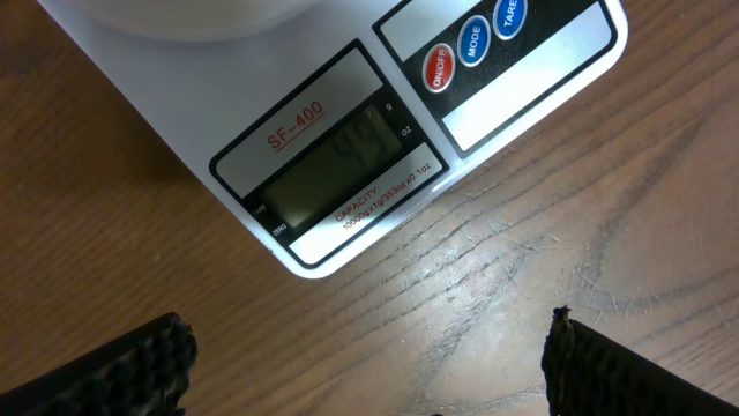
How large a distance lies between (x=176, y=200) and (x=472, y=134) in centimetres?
12.3

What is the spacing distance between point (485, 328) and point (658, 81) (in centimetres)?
12.7

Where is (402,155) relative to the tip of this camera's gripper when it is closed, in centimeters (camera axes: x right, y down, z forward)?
(1.2, -5.3, 4.2)

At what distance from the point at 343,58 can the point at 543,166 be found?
0.094 metres

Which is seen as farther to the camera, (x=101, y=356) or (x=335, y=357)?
(x=335, y=357)

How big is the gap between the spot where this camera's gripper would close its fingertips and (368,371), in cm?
9.6

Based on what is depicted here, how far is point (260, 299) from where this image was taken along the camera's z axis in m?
0.170

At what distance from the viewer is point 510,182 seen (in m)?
0.158

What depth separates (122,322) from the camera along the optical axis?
171 mm

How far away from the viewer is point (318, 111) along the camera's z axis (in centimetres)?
12.9

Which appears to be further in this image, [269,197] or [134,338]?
[269,197]

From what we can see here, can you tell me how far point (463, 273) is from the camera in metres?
0.168

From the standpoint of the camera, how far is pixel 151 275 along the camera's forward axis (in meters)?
0.165

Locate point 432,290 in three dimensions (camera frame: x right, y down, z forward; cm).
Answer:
(2.8, 3.7, 17.0)

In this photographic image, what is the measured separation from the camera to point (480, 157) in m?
0.140

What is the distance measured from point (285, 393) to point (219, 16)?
0.164 meters

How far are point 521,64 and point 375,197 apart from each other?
69 mm

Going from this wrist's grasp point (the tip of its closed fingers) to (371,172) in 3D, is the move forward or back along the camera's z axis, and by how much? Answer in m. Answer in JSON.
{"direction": "forward", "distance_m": 0.043}

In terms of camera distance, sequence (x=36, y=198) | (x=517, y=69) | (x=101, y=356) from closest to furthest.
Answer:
1. (x=101, y=356)
2. (x=517, y=69)
3. (x=36, y=198)

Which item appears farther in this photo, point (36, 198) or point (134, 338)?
point (36, 198)

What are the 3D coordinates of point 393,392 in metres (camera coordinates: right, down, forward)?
(0.011, 0.090, 0.184)

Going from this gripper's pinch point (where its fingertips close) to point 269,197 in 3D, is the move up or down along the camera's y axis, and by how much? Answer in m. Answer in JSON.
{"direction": "up", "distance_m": 0.038}

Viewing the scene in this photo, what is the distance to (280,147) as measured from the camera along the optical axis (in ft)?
0.433

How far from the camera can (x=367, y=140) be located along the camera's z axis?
13.4 centimetres

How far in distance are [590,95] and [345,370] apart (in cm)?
16.2

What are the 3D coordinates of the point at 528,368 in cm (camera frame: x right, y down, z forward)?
(7.6, 7.8, 18.2)

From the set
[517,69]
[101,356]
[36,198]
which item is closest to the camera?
[101,356]
